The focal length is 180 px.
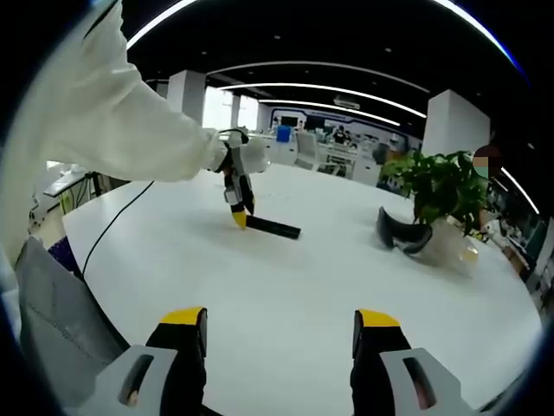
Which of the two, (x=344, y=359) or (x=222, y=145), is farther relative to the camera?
(x=222, y=145)

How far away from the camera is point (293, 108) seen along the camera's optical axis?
4.619m

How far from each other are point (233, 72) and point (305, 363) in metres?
4.928

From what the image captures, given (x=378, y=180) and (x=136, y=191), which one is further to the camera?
(x=378, y=180)

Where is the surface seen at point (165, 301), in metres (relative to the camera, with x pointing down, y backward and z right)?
(0.121, -0.224, -0.174)

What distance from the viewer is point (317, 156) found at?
1948 mm

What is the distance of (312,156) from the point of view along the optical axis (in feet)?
6.516

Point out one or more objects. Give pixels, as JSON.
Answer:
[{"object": "potted plant", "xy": [441, 186]}]

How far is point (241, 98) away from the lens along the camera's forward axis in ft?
14.263

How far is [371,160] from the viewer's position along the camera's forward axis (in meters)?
2.472

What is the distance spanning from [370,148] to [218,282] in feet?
11.368

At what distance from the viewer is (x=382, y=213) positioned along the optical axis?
0.441 meters

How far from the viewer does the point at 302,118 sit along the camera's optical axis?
4.567 metres

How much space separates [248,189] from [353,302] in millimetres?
330

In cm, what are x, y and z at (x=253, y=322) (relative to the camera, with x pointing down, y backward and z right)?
(13.8, -22.4, -3.5)

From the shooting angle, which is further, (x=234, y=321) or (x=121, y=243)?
(x=121, y=243)

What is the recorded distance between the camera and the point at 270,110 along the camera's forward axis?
4738 mm

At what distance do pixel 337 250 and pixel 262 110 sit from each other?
18.205 feet
